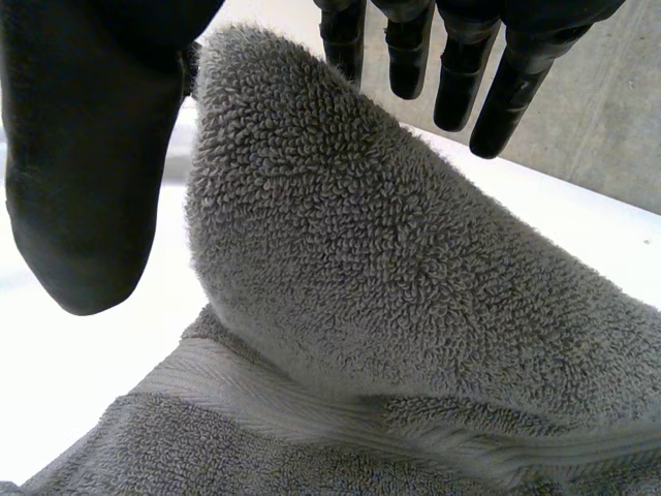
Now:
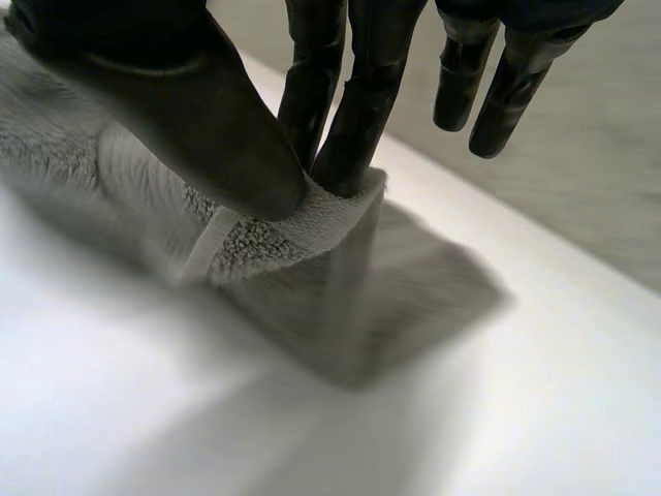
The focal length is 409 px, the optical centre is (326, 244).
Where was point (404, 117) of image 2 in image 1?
[600, 162]
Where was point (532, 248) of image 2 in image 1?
out of view
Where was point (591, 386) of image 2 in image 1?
out of view
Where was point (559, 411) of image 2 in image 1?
out of view
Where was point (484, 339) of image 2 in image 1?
out of view
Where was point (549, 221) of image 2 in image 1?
out of view
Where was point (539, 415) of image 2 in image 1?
out of view
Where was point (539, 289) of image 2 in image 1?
out of view
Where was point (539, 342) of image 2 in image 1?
out of view
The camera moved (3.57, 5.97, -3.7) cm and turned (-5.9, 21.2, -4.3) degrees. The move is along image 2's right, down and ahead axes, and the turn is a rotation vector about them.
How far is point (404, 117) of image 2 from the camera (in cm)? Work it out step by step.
Match in image 1: (600, 162)
Lens distortion: small
Corrected for the turn = (600, 162) rotated by (5.9, -21.2, 4.3) degrees = (427, 146)
Shift in y = 146 - 117 = 29 px
Pixels from centre = 146 - 244 = -98 px
Depth = (focal length × move down - pixels from centre × move ahead) / shift = (409 × 5.97 - (-98) × (-3.7)) / 29 = (2441.73 - 362.6) / 29 = 2079.13 / 29 = 71.7 cm
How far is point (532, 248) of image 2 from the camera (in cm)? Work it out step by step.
Match in image 1: out of view, so can't triangulate
Depth ≈ 53.5 cm
